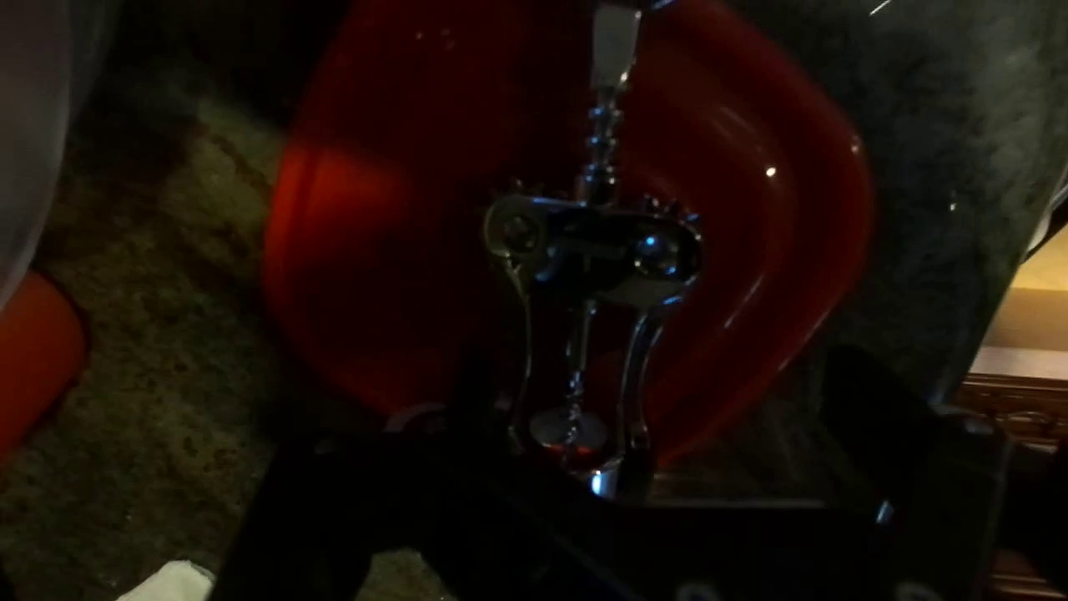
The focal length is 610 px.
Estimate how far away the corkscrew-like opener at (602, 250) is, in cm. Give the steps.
True span ≈ 5.2 cm
Endpoints: (500, 264), (700, 237)
Apparent span = √((700 - 500)² + (264 - 237)²) = 202 px
Distance = focal length × true span / apparent span = 610 × 5.2 / 202 = 15.7 cm
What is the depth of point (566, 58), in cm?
15.5
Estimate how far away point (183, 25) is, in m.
0.163
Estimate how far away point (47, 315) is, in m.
0.201
